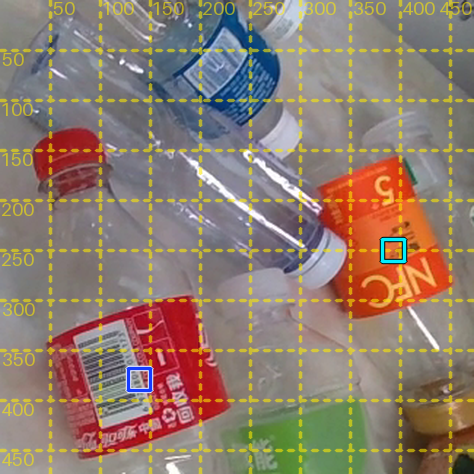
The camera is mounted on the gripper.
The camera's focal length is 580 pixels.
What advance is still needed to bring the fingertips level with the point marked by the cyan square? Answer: Approximately 200 millimetres
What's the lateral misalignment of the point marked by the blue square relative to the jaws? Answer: Left 7 millimetres
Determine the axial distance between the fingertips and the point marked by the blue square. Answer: Approximately 89 millimetres
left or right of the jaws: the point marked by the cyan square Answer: Right
